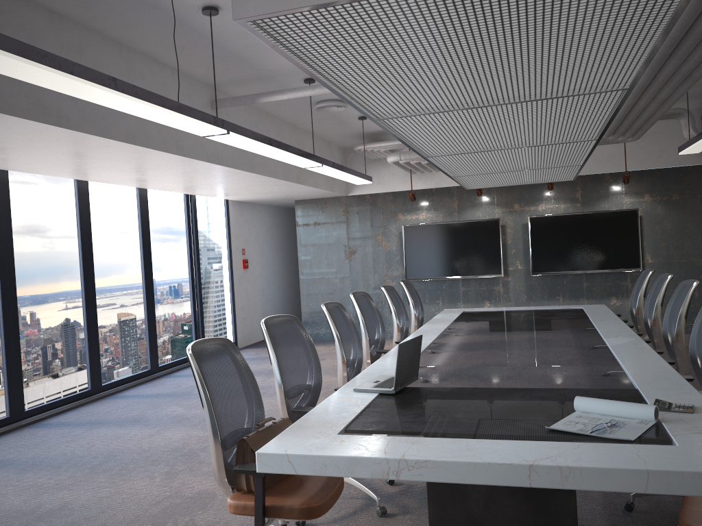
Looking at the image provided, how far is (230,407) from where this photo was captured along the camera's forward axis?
2904 mm

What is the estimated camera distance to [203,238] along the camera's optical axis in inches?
378

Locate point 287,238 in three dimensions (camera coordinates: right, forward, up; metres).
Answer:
(-1.33, 12.77, 0.53)

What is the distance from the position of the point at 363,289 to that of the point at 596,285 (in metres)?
3.79

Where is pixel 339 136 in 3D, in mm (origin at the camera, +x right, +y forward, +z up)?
(-186, 9437, 1963)

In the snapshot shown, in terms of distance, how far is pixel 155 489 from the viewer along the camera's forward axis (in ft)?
13.8

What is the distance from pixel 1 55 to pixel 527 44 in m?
2.12

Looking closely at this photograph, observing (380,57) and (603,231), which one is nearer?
(380,57)

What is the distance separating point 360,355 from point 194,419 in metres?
2.06

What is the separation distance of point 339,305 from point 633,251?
20.3ft

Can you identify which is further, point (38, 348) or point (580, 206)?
point (580, 206)

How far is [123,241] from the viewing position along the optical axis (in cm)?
783

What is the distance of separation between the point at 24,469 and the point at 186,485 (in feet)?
5.01

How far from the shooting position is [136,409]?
6544 millimetres

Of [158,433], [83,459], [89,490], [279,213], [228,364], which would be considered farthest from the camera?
[279,213]

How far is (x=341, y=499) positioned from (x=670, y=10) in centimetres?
315

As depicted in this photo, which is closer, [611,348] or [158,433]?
[611,348]

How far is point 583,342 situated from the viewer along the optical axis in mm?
4724

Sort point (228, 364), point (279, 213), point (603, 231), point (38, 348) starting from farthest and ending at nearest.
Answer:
point (279, 213), point (603, 231), point (38, 348), point (228, 364)

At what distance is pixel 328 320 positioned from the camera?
15.1ft

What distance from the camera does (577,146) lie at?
5052mm

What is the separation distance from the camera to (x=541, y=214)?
31.9 ft

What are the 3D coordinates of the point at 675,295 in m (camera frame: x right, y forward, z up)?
(2.69, 5.03, -0.27)
